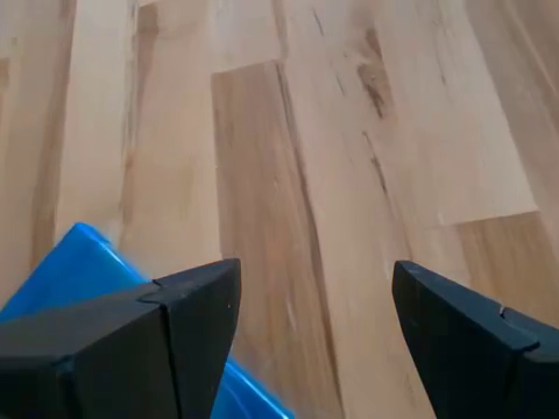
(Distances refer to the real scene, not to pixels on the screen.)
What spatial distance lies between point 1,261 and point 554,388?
0.235 meters

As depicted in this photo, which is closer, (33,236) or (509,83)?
(509,83)

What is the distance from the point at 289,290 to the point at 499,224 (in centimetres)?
8.9

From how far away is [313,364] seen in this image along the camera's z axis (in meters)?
0.149

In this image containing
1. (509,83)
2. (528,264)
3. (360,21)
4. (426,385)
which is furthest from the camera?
(360,21)

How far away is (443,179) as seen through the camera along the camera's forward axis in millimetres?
161

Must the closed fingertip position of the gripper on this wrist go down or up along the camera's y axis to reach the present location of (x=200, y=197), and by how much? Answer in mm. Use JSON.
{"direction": "up", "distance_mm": 25}

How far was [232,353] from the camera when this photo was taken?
0.516ft

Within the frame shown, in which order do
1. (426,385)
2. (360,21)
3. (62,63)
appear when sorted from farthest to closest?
1. (62,63)
2. (360,21)
3. (426,385)

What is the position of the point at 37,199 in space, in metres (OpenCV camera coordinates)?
(-0.131, -0.005, 0.205)

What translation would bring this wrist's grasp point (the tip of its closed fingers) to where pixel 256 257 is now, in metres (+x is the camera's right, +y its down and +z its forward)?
(-0.022, 0.002, 0.059)

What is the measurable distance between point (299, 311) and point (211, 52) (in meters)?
0.147

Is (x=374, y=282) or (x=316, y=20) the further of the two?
(x=316, y=20)

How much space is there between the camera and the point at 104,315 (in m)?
0.056

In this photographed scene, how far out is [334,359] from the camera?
0.148m

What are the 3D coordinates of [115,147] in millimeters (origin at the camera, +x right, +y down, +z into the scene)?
(-88, -33, 204)

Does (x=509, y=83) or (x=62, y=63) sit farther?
(x=62, y=63)

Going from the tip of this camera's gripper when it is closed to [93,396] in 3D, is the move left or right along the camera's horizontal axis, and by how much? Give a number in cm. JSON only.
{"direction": "left", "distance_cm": 3.2}

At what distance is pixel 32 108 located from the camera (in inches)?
8.97

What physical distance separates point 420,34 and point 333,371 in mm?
162

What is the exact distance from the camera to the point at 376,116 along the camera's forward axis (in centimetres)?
17.6

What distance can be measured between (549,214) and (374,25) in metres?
0.121

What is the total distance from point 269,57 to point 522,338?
178 millimetres

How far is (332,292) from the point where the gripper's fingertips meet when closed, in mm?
51

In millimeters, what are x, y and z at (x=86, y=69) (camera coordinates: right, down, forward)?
(-116, -84, 228)

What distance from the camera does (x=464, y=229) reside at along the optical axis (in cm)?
15.2

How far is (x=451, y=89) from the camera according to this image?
17.3 cm
